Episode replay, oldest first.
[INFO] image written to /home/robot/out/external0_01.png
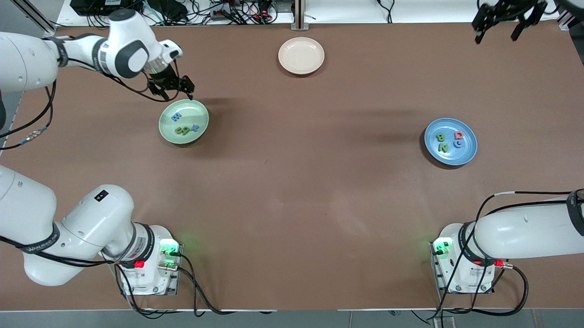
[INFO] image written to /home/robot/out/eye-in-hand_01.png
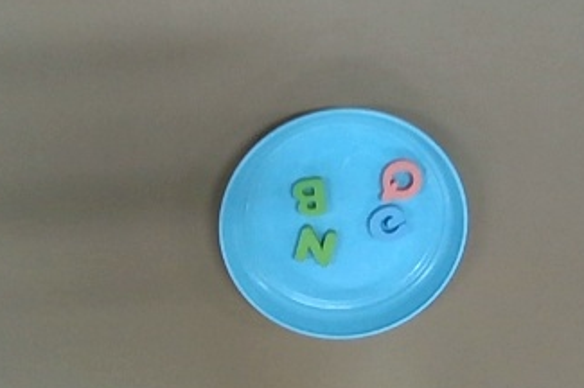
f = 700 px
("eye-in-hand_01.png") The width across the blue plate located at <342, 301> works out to 199 millimeters.
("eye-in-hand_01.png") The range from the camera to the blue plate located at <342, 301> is 592 millimeters.
